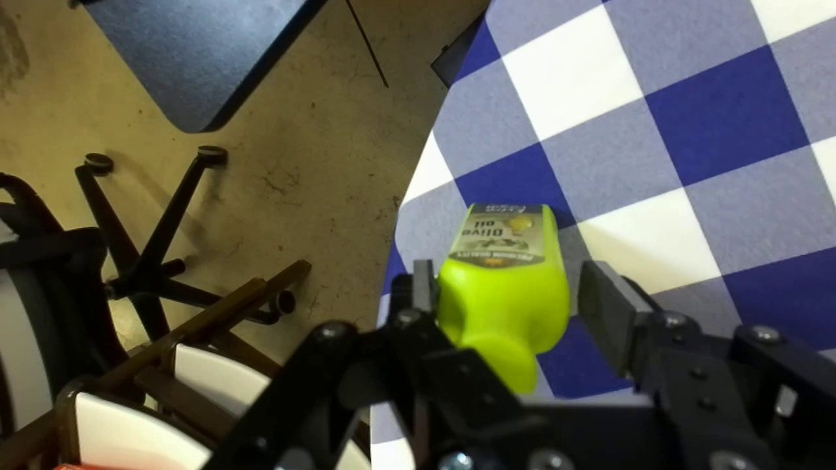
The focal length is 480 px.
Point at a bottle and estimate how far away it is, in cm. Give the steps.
Position in the image: (503, 299)
Endpoints: (440, 297), (569, 299)
Apparent size = sqrt((569 - 440)^2 + (299 - 297)^2) = 129 px
Actual size ≈ 3.8 cm
Depth = focal length * actual size / apparent size = 480 * 3.8 / 129 = 14.1 cm
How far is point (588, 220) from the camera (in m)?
0.21
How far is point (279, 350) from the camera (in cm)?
121.8
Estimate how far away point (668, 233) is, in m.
0.20
